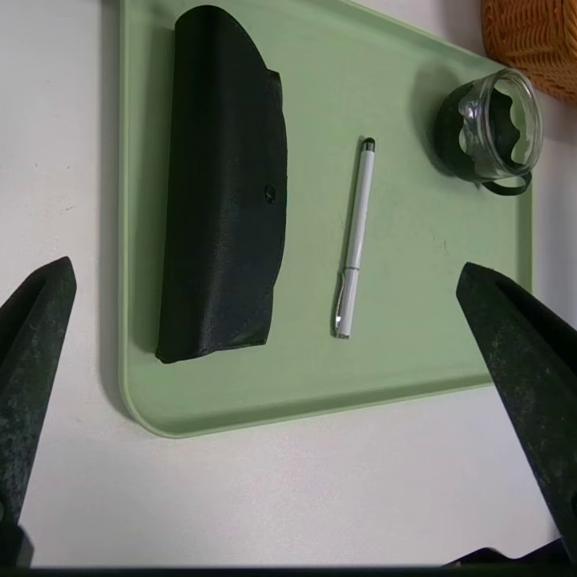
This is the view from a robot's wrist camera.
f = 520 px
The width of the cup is 8 cm.
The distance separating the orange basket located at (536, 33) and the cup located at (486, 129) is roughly 10 cm.
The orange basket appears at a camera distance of 39 cm.
